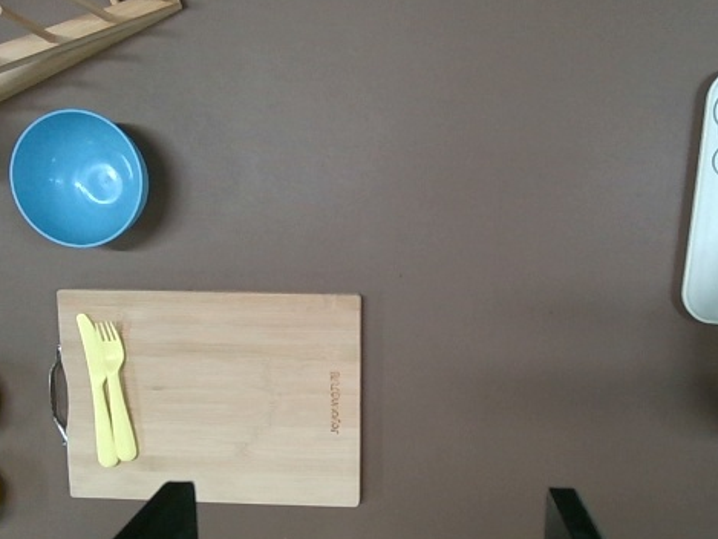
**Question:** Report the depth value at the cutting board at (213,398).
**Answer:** 658 millimetres

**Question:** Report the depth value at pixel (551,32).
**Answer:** 603 millimetres

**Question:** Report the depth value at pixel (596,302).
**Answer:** 619 millimetres

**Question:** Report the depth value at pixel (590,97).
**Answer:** 604 millimetres

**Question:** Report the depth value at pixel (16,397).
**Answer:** 694 millimetres

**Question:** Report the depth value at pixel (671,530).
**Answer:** 628 millimetres

